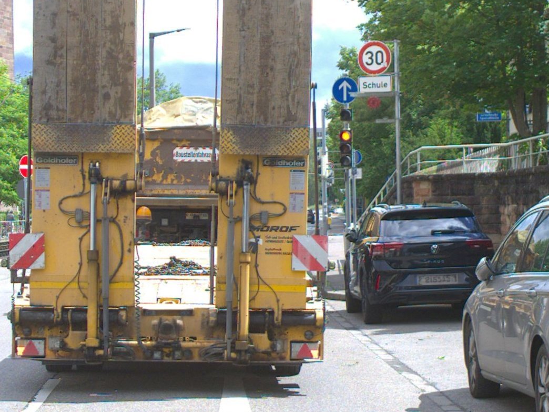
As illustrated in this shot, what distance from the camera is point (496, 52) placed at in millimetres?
34777

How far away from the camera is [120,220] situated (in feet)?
46.8

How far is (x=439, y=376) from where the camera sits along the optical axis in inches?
652

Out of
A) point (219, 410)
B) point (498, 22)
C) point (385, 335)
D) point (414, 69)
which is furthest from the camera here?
point (498, 22)

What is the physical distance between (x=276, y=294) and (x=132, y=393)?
1.54 metres

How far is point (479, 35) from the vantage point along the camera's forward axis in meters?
33.4

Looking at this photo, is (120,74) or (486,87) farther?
(486,87)

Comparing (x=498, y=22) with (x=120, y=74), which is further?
(x=498, y=22)

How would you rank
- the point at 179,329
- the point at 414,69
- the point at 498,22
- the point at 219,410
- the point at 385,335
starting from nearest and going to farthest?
the point at 219,410
the point at 179,329
the point at 385,335
the point at 414,69
the point at 498,22

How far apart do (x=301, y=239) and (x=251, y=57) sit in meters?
1.49

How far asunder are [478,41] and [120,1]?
20.8 m

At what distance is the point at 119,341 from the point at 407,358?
5.06 metres

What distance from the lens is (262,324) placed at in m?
14.2

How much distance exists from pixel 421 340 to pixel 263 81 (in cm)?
717

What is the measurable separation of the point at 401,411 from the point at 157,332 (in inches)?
83.6

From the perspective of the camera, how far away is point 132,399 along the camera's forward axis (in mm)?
14376

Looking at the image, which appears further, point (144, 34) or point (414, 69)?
point (414, 69)

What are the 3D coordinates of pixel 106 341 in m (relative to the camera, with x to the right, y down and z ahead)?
(-1.32, 1.06, 14.14)

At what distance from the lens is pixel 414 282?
23.2 m

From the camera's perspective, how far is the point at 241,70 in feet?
46.6

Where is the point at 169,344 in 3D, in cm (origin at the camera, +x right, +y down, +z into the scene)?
(-85, 110, 1442)

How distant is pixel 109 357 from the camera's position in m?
14.1

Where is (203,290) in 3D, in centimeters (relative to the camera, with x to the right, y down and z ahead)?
(-60, 70, 1511)
